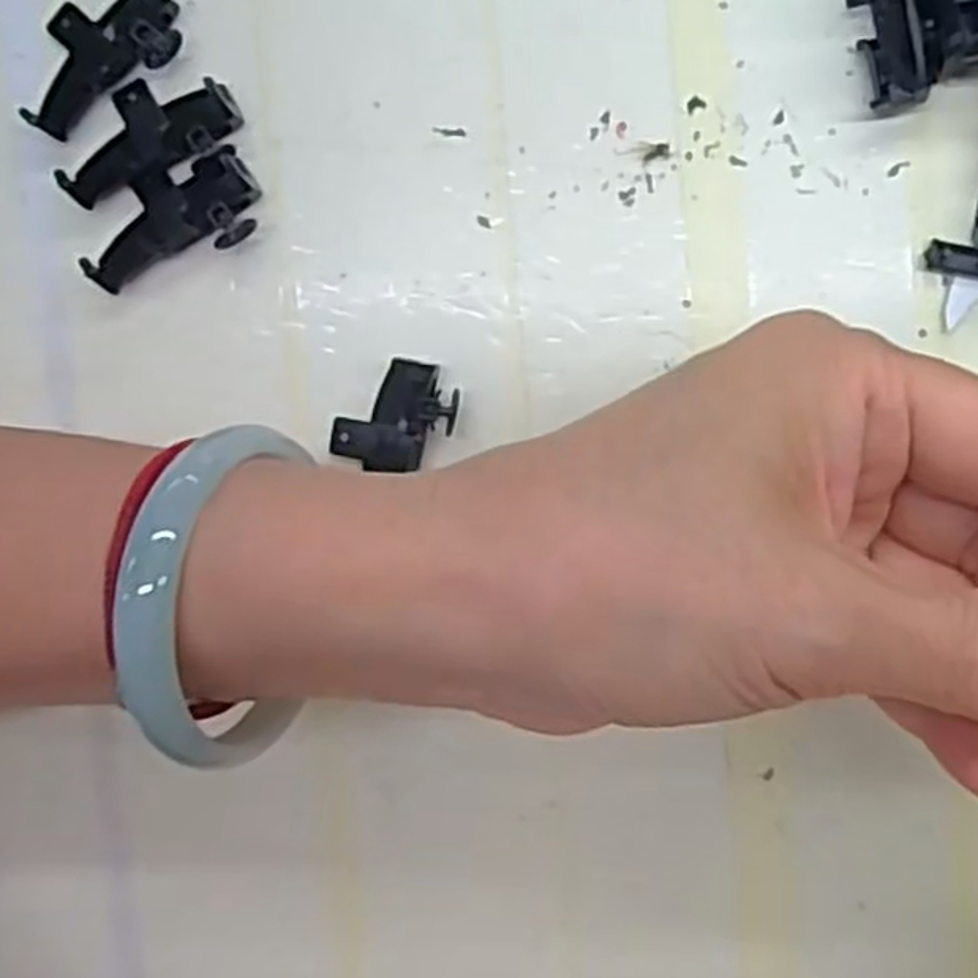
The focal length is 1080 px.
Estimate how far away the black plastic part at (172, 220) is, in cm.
24.2
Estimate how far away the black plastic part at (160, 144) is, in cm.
24.2
